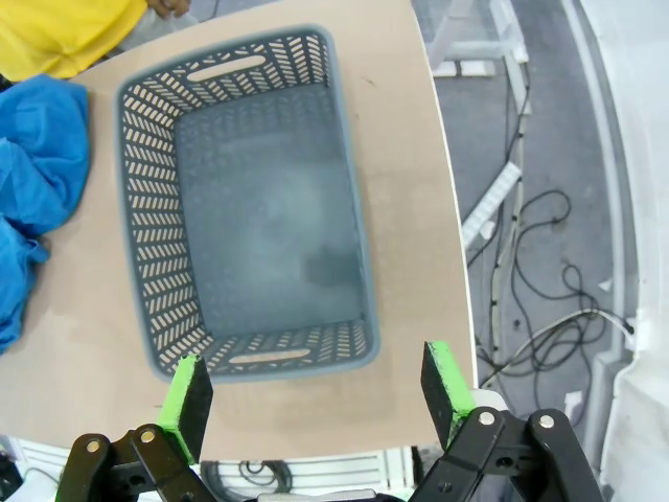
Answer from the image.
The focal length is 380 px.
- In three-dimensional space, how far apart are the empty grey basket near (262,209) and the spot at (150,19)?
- 0.509 metres
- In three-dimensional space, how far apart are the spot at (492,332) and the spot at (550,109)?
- 0.878 metres
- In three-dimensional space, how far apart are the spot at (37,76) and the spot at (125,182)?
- 0.284 metres
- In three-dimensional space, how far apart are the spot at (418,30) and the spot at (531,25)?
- 1.236 metres
